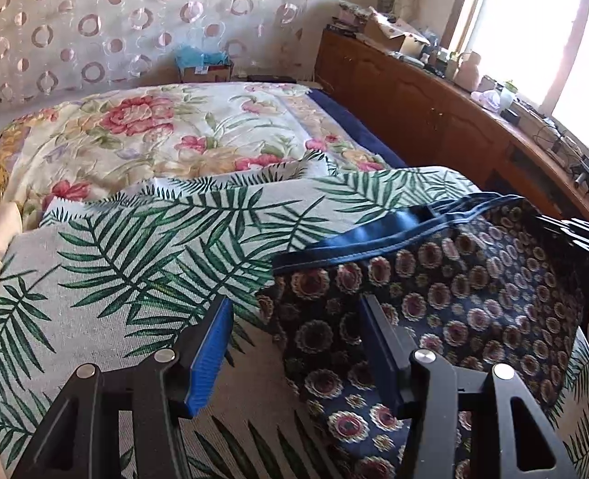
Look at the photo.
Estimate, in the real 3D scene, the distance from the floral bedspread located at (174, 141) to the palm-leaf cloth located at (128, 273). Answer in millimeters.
673 millimeters
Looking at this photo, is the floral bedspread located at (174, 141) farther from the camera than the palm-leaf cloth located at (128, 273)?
yes
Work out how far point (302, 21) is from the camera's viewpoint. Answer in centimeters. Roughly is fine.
148 centimeters
